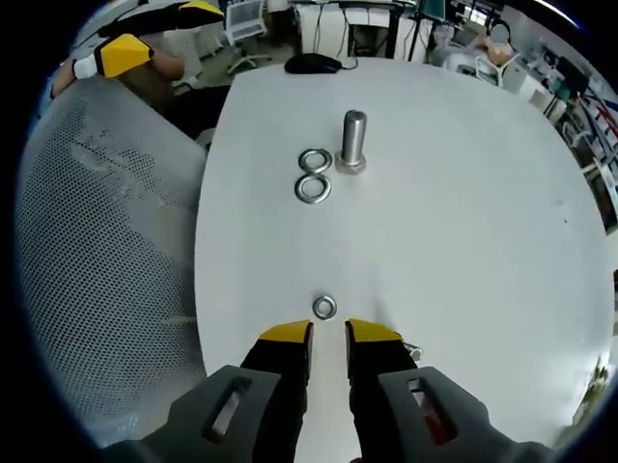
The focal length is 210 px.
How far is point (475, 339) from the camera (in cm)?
13.4
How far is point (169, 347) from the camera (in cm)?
13.9
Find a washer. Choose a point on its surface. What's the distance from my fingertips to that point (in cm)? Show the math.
Where the fingertips would meet: pixel (339, 315), depth ~ 12.8 cm
Washer: pixel (314, 151), depth ~ 22.0 cm
Ahead = object depth - fingertip depth = 22.0 - 12.8 = 9.2 cm
Right of the fingertips ~ -2.0 cm
Down from the fingertips ~ -14.6 cm
Straight-line distance = sqrt(ahead**2 + right**2 + down**2) = sqrt(9.2**2 + (-2.0)**2 + (-14.6)**2) = 17.4 cm
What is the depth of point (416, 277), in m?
0.163
